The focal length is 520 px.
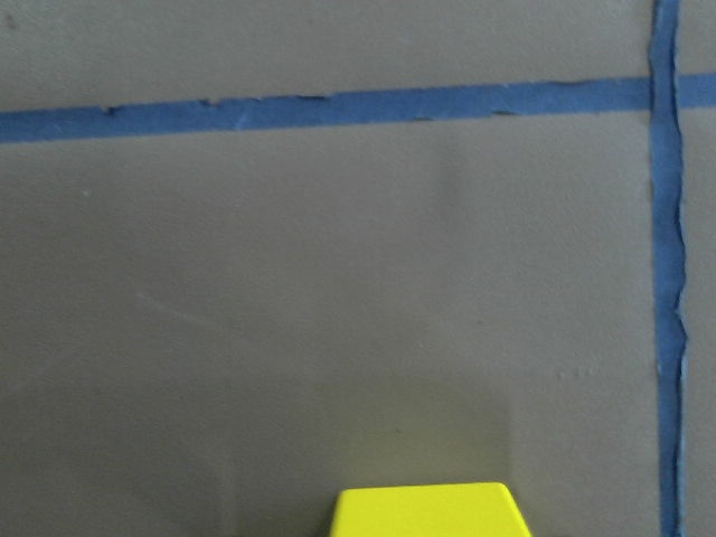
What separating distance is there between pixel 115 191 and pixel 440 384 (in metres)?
0.115

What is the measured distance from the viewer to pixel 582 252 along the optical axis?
0.154 meters

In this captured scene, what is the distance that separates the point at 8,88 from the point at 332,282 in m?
0.117

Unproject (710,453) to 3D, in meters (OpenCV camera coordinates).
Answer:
(0.105, 0.054, 0.154)

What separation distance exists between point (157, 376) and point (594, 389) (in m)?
0.132

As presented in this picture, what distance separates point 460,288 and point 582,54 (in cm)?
7.8

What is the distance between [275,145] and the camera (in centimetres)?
15.7

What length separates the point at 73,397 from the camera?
16.1 cm

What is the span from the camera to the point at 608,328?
0.506 feet

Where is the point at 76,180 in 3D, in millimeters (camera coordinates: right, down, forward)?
(-87, -28, 160)

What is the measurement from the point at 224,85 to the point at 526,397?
13.0cm

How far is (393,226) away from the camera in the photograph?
0.156 m

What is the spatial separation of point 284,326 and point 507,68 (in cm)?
10.1

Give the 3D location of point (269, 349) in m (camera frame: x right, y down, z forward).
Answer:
(-0.027, 0.024, 0.158)

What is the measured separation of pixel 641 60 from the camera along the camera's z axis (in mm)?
152

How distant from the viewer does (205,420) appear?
0.159 meters

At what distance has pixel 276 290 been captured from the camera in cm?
15.8

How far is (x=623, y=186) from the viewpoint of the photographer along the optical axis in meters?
0.153
